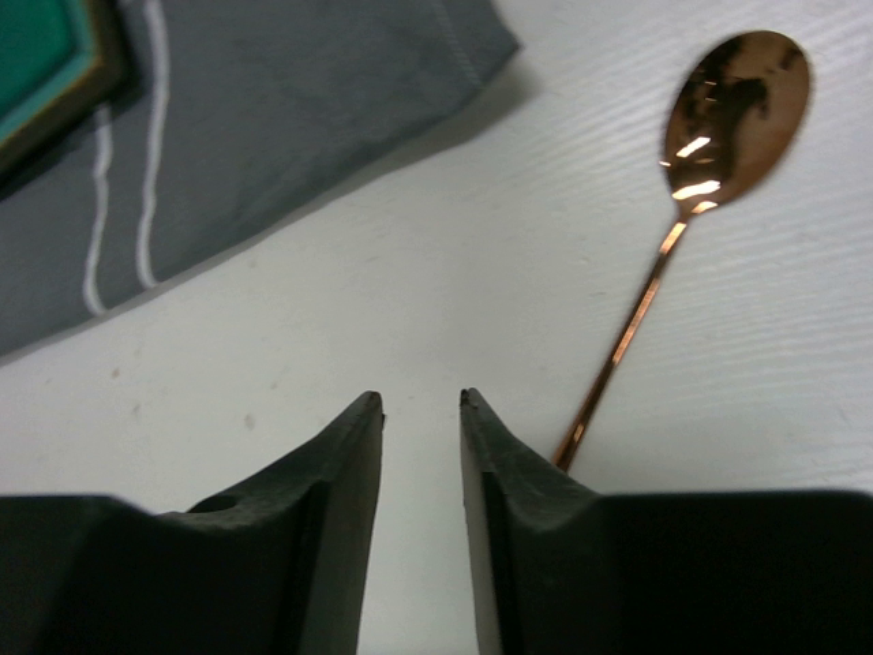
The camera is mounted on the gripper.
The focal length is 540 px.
Which direction, right or left, gets the copper spoon @ [741, 103] over to the grey placemat @ [270, 98]? Answer: Left.
Will the fingertips go beyond the copper spoon @ [741, 103] if the gripper is pushed forward 20 centimetres? Answer: Yes.
